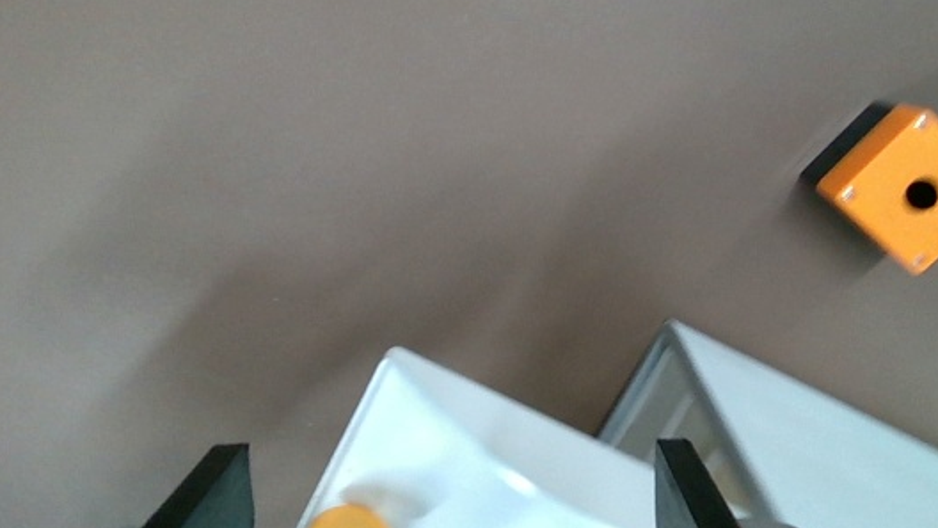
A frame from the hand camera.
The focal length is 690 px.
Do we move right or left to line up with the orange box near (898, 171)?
right
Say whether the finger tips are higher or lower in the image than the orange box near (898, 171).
lower
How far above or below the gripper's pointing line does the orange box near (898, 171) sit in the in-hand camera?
up 4.8 centimetres
